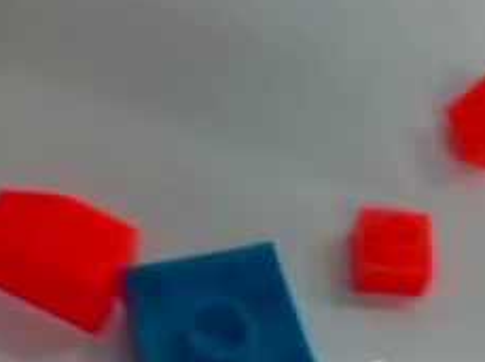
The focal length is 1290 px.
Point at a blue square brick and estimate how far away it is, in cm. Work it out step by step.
Pixel: (219, 335)
Endpoints: (135, 350), (297, 317)
Apparent span = √((297 − 135)² + (350 − 317)²) = 165 px
True span ≈ 3.3 cm
Depth = focal length × true span / apparent span = 1290 × 3.3 / 165 = 25.8 cm
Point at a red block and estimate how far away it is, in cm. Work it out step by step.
Pixel: (45, 246)
Endpoints: (25, 298), (73, 197)
Apparent span = √((73 − 25)² + (298 − 197)²) = 112 px
True span ≈ 2.2 cm
Depth = focal length × true span / apparent span = 1290 × 2.2 / 112 = 25.3 cm
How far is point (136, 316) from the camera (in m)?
0.251
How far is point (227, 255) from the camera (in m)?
0.260
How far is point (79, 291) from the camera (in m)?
0.248
